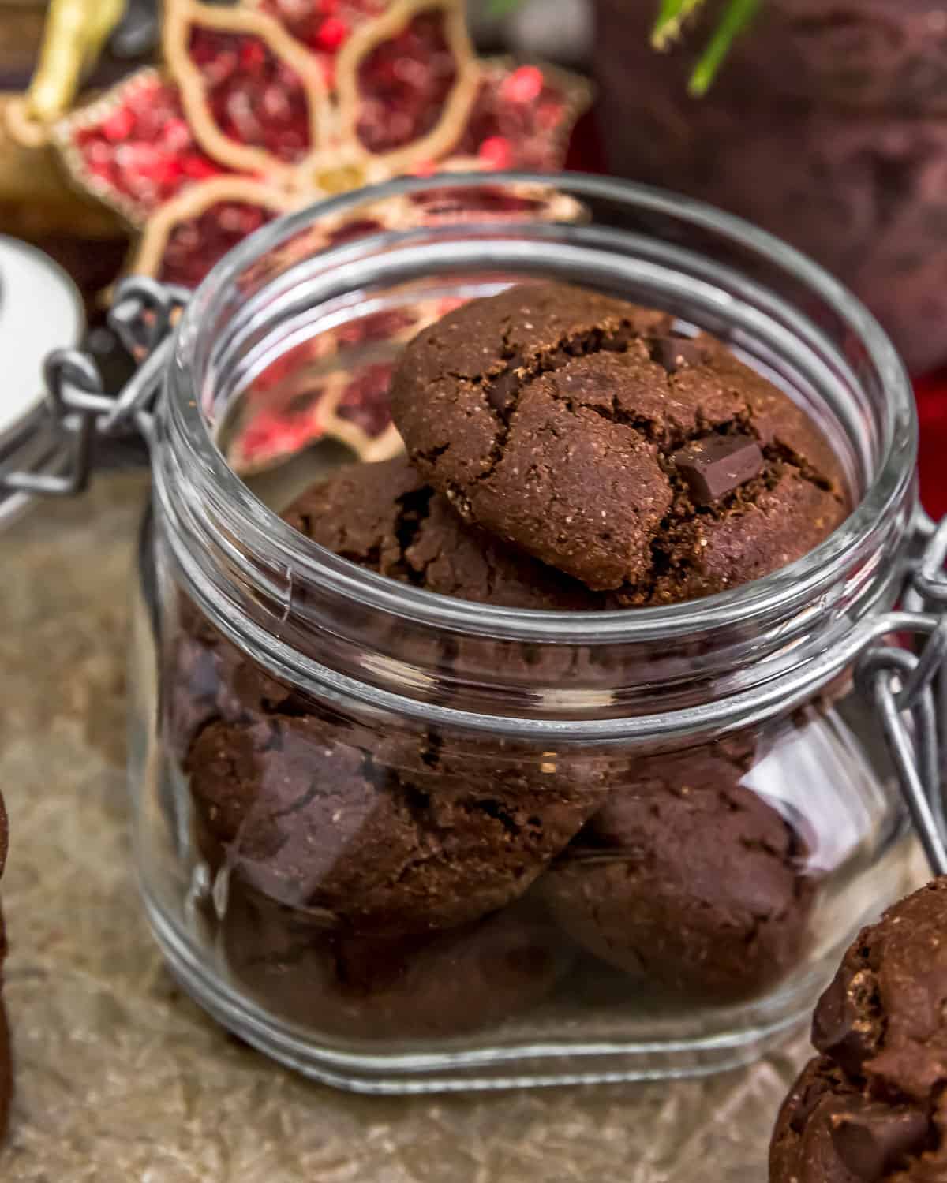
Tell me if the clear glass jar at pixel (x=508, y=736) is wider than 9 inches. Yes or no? no
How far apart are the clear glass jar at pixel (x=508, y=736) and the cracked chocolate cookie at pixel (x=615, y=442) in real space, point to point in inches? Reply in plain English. About 1.5 inches.
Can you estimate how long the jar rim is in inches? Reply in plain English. Maybe 3.7 inches.
